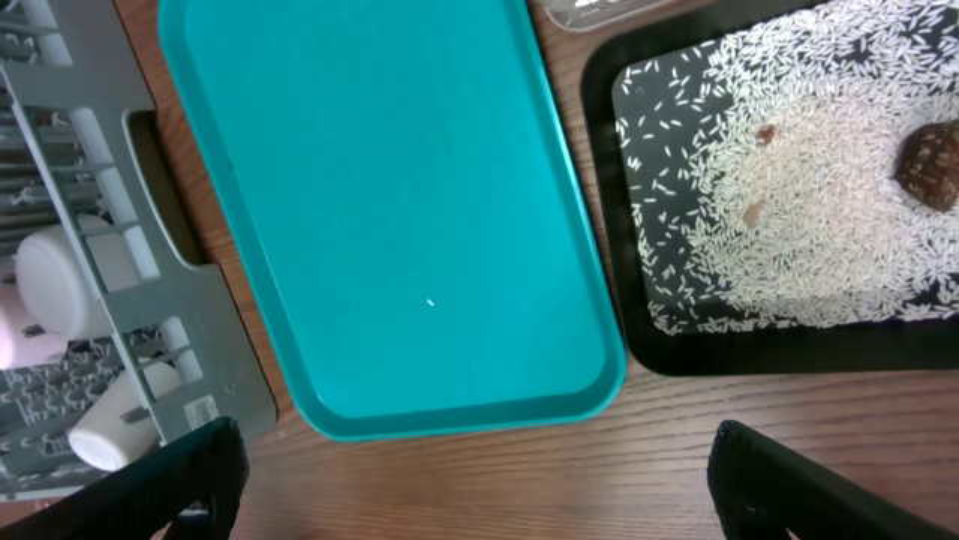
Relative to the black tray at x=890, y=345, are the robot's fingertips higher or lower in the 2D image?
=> The robot's fingertips are lower in the 2D image.
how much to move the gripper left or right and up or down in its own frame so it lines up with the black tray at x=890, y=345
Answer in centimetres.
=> To line the gripper up with the black tray at x=890, y=345 in its own frame, it should move 21.8 centimeters to the right and 7.2 centimeters down.
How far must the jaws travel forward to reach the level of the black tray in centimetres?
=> Along the tool axis, the black tray sits beyond the tool tip by 14.4 centimeters.
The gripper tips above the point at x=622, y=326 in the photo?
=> No.
